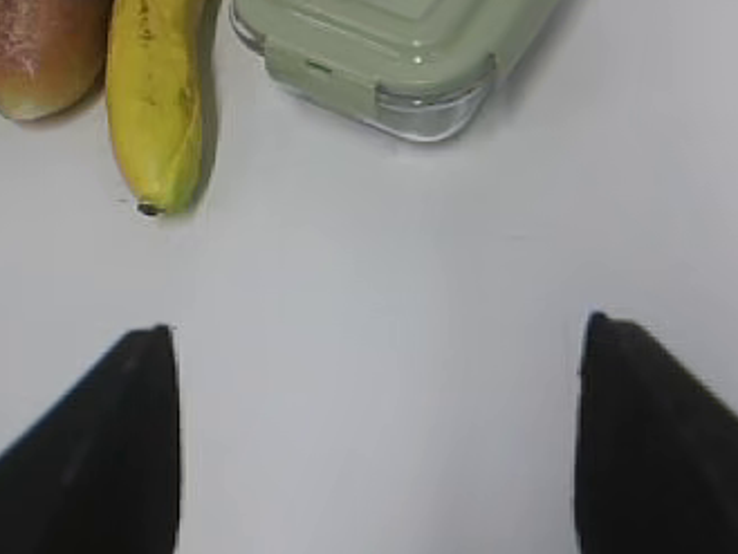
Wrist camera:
Looking from the camera, how much further away is the spot at pixel <59, 247> than the spot at pixel <496, 474>? [centimeters] No need to be exact. Use a full sentence.
Answer:
Compared with the spot at pixel <496, 474>, the spot at pixel <59, 247> is farther from the lens by 6 centimeters.
What depth would a depth sensor at the camera report for the spot at pixel <90, 187>? [centimeters] No need to be exact. Use a full sentence.
Answer:
Looking through the camera, the spot at pixel <90, 187> is about 42 centimeters away.
depth of the spot at pixel <88, 292>
[centimeters] No need to be exact. Use a full sentence.
Answer:
Measured from the camera, the spot at pixel <88, 292> is 40 centimeters away.
In this picture, how far from the camera is the spot at pixel <440, 30>? [centimeters] No need to be exact. Use a full sentence.
Answer:
The distance between the lens and the spot at pixel <440, 30> is 36 centimeters.
